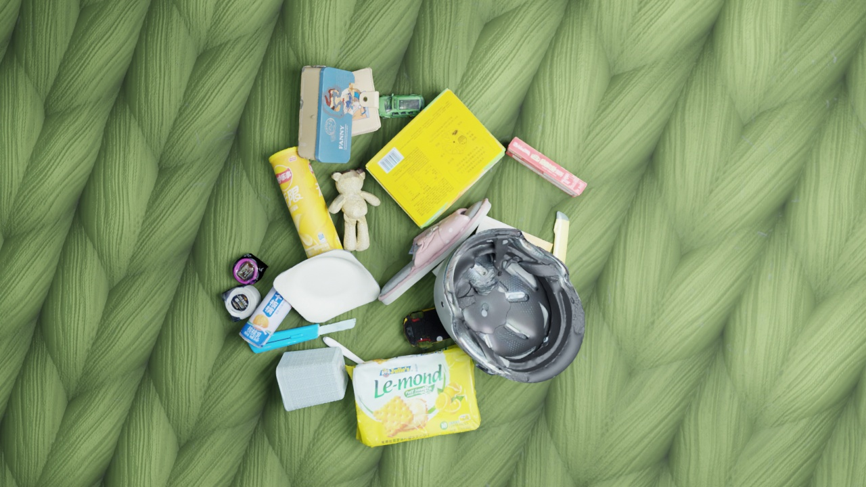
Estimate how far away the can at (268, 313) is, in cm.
118.4
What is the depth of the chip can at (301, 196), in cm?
116.6
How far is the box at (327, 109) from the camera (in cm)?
113.4
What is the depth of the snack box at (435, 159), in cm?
114.0
